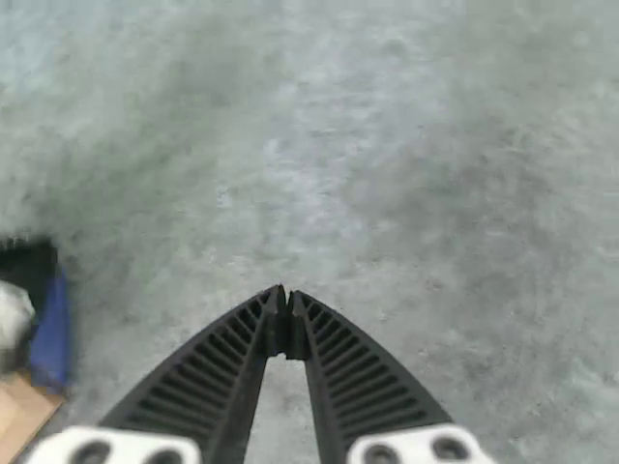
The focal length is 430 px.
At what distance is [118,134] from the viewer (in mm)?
208

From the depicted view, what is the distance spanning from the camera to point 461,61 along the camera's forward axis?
0.217 metres

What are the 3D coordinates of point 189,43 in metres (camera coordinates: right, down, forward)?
(-0.063, -0.091, 0.211)

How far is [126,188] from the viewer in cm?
20.8

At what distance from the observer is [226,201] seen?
0.211 m

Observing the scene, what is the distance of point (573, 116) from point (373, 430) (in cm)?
20.5

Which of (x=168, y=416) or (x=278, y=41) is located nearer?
(x=168, y=416)

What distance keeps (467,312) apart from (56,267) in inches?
7.68

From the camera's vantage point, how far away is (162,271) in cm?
20.8

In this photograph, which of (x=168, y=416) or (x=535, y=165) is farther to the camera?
(x=535, y=165)

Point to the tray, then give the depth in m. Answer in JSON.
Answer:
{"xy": [19, 411], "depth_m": 0.198}

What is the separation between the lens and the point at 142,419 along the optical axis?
7.8cm

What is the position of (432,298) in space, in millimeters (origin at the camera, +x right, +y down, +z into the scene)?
(56, 32, 215)

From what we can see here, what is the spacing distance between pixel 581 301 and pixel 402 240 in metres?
0.095

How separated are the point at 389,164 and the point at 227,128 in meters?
0.081

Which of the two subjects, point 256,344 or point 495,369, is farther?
point 495,369

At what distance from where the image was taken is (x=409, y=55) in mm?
215

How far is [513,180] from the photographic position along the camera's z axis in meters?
0.218
